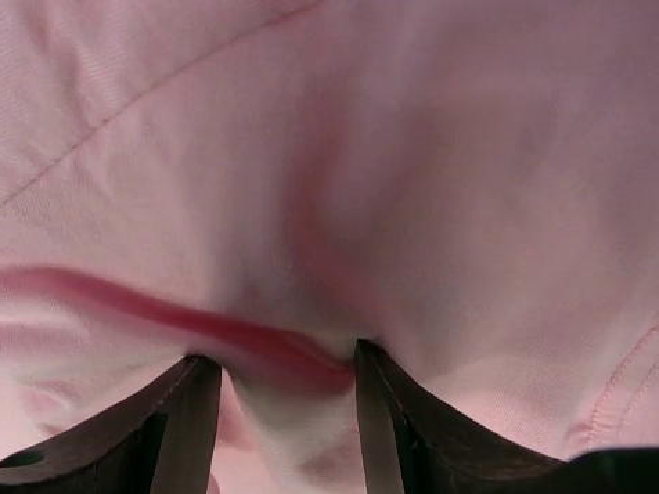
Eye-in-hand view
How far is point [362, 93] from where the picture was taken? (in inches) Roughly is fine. Close to 5 inches.
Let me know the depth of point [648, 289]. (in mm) I'd estimate 145 millimetres.
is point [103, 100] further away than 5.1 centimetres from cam yes
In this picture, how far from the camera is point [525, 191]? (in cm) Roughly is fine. It's roughly 13 centimetres from the lens.
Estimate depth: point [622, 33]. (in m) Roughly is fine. 0.12 metres from the camera.
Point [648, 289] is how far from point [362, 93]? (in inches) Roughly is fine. Somewhere around 4 inches.
